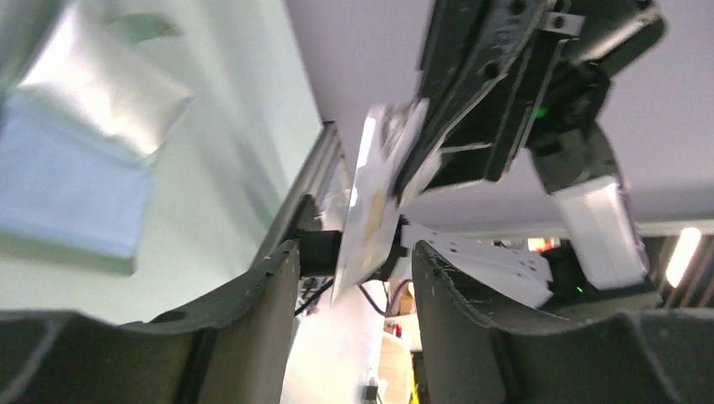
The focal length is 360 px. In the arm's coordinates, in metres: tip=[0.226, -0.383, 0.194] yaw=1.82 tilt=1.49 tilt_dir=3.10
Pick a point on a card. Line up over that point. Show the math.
Card: pixel (371, 211)
Spot straight below the gripper: (346, 249)
Offset right in the image ≈ 0.002 m
Offset up in the image ≈ 0.017 m
Image right, in the arm's axes = (cos(yaw), sin(yaw)) = (cos(1.82), sin(1.82)) = (-0.247, 0.969)
Image up, in the arm's axes = (-sin(yaw), cos(yaw)) = (-0.969, -0.247)
Move = offset right × image right + offset up × image up = 0.002 × (-0.247, 0.969) + 0.017 × (-0.969, -0.247) = (-0.017, -0.002) m
Target = tip + move = (0.226, -0.383) + (-0.017, -0.002) = (0.209, -0.385) m
Distance to move = √((-0.017)² + (-0.002)²) = 0.017 m
Already lined up (within 0.02 m)? 0.017 < 0.02, so yes
